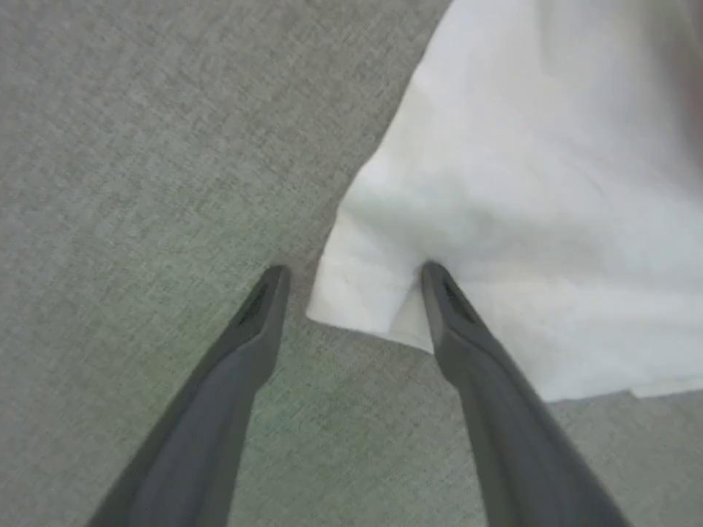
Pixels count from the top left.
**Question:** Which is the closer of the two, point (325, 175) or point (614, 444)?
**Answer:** Point (325, 175).

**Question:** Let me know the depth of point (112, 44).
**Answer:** ~2.8 inches.

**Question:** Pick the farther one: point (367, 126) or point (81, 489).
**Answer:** Point (81, 489).

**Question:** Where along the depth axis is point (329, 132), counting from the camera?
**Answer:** ~3.0 inches.

